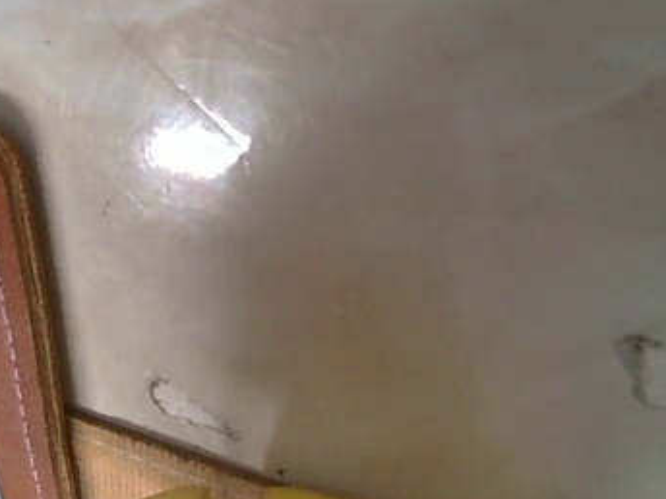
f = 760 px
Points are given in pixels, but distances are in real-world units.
(1) distance from pixel (289, 169) to pixel (80, 78)?
Solution: 2 cm
(2) Of the two, pixel (574, 364) and pixel (93, 449), which one is farther back?
Solution: Pixel (93, 449)
(3) If I'm looking through this camera, how far away is pixel (289, 169)?
Solution: 7 cm
(4) What depth would a depth sensor at the camera report for pixel (504, 49)?
Solution: 6 cm
(5) How far is pixel (544, 10) from me, looking through this camera?
Solution: 5 cm
(6) What's the range from the camera to pixel (605, 231)?
Solution: 6 cm
(7) what is distance between pixel (574, 364) and pixel (504, 49)
Solution: 3 cm
(8) Depth to pixel (80, 78), please.
Solution: 7 cm
